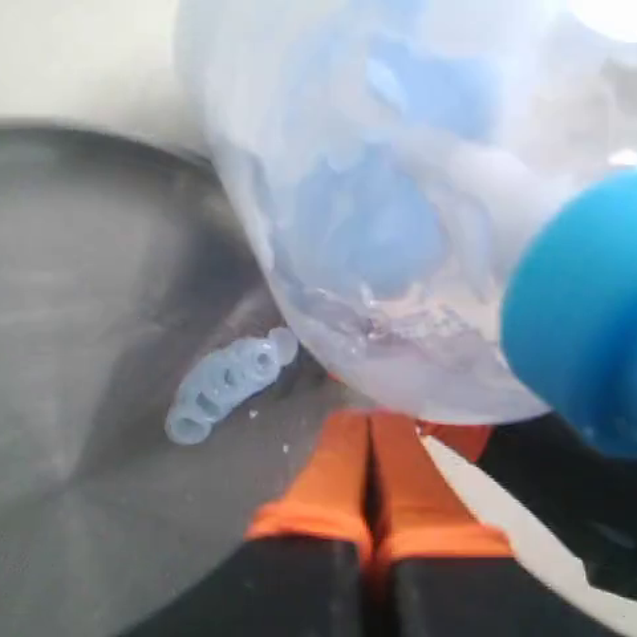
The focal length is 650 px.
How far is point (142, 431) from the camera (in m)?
0.254
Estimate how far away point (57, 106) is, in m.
0.246
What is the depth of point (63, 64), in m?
0.246
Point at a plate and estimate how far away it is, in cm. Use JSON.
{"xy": [64, 331], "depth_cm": 24.6}
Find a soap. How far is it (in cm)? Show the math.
Pixel: (226, 384)
Edge pixels: (206, 355), (243, 400)
Size in pixels = √((243 − 206)² + (400 − 355)²) = 58 px
Physical size ≈ 2.4 cm
Depth = focal length × physical size ÷ size in pixels = 650 × 2.4 ÷ 58 = 26.9 cm
